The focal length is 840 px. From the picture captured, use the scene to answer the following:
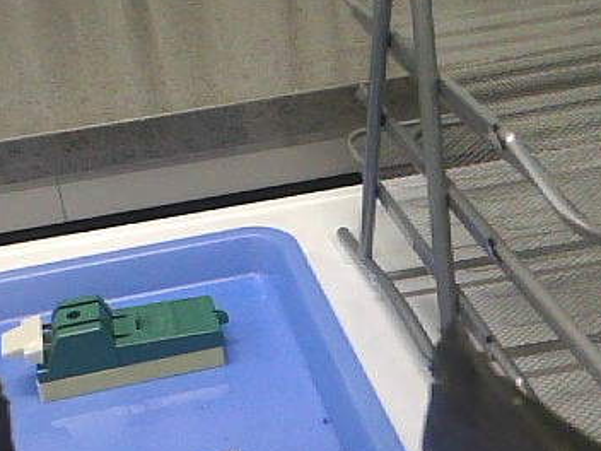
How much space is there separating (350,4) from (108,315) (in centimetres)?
25.8

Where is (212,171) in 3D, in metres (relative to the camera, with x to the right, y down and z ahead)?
(-0.074, -0.046, 0.705)

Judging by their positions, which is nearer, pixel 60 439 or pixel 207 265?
pixel 60 439

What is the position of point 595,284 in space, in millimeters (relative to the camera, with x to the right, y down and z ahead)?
(188, 38, 564)

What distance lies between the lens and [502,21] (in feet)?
1.999

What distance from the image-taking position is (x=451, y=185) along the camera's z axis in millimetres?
435

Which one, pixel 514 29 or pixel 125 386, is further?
pixel 514 29

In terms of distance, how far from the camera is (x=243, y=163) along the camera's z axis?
0.707 metres

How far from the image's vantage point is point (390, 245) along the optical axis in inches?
25.30

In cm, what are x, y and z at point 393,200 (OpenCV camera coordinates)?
(6.2, -1.6, 56.8)

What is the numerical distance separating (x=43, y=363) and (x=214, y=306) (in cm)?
11.4

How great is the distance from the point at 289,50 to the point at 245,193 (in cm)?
14.9

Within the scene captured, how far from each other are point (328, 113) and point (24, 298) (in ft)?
0.942

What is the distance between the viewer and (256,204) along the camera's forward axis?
2.375 ft

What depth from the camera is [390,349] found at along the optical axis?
1.787ft

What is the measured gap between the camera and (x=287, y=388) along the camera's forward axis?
51.0cm

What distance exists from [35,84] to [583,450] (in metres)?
0.736

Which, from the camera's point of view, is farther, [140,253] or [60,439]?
[140,253]

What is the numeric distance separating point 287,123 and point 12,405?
320mm

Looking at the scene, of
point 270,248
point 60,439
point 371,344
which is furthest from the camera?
point 270,248

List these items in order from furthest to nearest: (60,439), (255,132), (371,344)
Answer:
(255,132) → (371,344) → (60,439)

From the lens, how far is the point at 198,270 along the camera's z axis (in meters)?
0.614

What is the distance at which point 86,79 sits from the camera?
2.468 ft
